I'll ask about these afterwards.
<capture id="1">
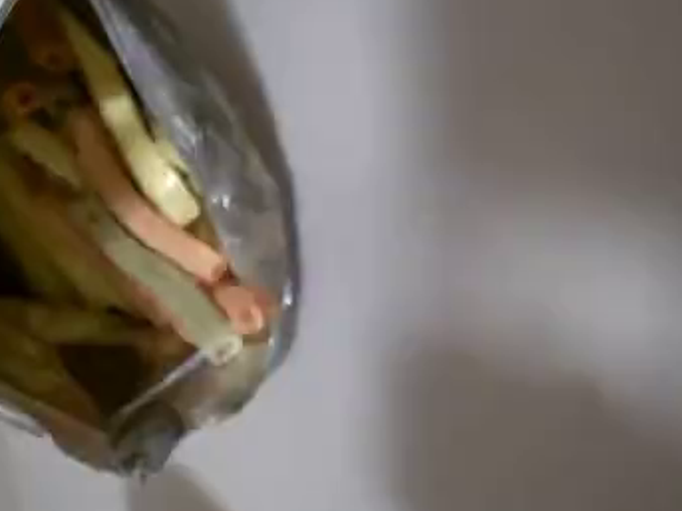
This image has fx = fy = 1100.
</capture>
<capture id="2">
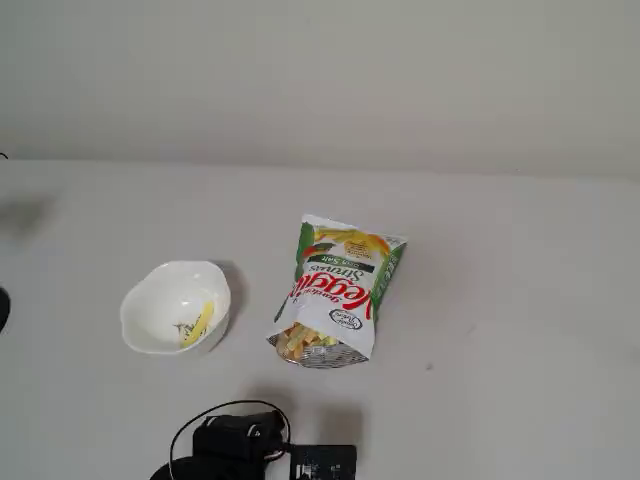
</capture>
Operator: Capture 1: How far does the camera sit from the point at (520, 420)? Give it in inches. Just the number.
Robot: 7.1
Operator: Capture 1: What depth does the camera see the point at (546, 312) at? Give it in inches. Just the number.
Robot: 6.6
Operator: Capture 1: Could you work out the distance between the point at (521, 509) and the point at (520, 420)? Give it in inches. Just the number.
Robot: 0.8
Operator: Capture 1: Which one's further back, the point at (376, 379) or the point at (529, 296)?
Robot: point at (376, 379)
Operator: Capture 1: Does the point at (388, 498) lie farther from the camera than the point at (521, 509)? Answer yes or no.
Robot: Yes
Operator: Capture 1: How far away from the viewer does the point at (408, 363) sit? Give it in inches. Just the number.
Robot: 7.9
